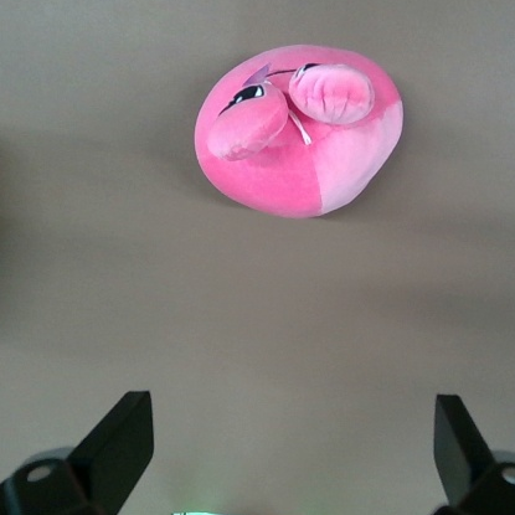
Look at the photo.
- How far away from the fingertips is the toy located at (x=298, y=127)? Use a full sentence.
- The gap between the jaw tips and the toy located at (x=298, y=127) is about 22.0 cm.
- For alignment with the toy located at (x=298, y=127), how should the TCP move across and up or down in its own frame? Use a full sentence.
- The sideways and vertical offset from the gripper's axis to the toy located at (x=298, y=127) is 1.0 cm to the left and 11.2 cm up.
